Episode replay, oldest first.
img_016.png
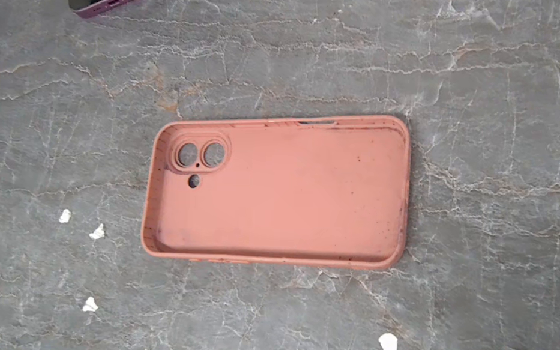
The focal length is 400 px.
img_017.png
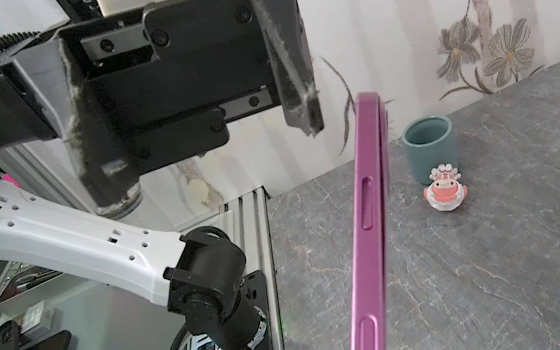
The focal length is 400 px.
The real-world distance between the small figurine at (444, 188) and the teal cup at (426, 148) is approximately 6.2 centimetres.
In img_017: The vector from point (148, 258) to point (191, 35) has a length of 29.3 centimetres.
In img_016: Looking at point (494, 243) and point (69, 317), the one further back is point (69, 317).
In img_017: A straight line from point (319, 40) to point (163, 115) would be 51.4 centimetres long.
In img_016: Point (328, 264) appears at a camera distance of 19.7 centimetres.
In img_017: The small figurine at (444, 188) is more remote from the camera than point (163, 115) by 29.6 centimetres.
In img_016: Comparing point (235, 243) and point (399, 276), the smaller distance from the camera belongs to point (399, 276).
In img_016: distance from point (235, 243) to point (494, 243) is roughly 13.6 centimetres
